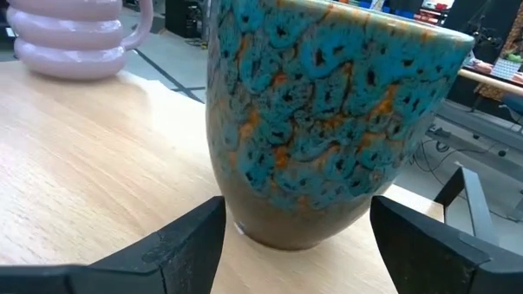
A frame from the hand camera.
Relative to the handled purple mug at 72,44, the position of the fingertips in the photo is lower.
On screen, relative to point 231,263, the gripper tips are higher.
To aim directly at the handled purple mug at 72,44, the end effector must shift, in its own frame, up.
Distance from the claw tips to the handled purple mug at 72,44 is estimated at 248 millimeters.
